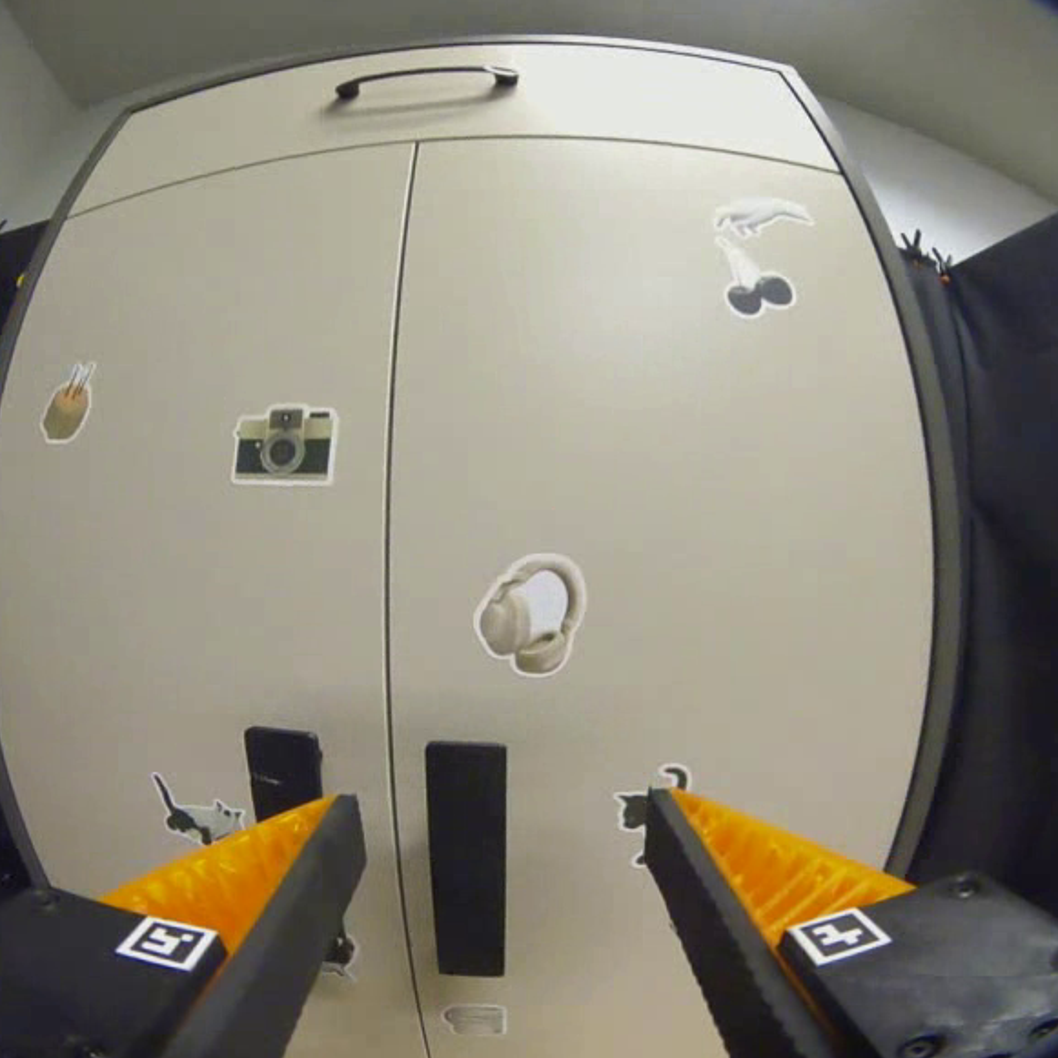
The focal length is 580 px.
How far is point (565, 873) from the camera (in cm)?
22.7
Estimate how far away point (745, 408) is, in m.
0.236
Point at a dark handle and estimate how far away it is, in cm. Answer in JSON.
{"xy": [461, 763], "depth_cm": 22.7}
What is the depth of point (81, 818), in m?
0.254
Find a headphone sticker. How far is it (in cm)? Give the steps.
Position in the image: (534, 603)
Endpoints: (492, 585), (575, 635)
Size in the image = sqrt((575 - 492)^2 + (635 - 585)^2) = 97 px
Actual size: about 4.1 cm
Distance from the camera = focal length * actual size / size in the image = 580 * 4.1 / 97 = 24.5 cm
